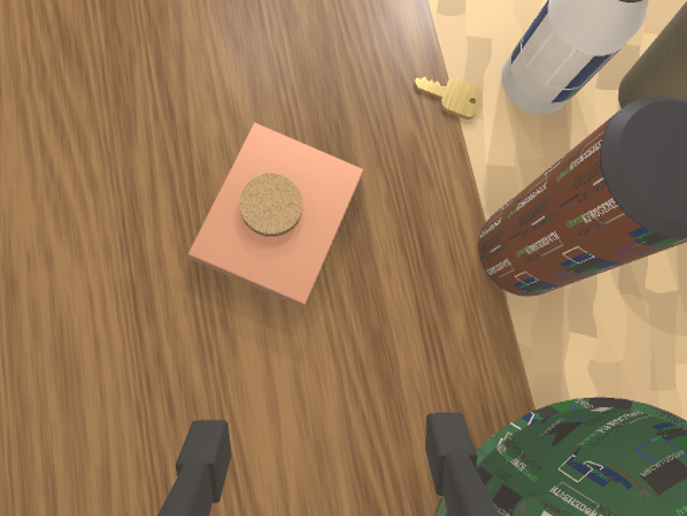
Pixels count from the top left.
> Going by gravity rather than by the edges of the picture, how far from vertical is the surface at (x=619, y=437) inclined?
35 degrees
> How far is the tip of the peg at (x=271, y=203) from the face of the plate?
6 millimeters
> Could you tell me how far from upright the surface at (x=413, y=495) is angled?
90 degrees
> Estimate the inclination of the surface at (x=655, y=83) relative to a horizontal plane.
84 degrees
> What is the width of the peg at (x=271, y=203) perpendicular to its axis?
33 millimeters
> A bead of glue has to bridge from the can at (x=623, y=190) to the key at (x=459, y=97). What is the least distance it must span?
59 millimeters
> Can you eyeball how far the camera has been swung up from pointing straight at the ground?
14 degrees
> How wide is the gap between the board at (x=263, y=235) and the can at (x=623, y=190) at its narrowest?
75 millimeters
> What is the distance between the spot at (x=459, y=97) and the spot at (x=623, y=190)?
166 millimeters
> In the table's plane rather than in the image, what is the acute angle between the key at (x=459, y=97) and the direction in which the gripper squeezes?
21 degrees
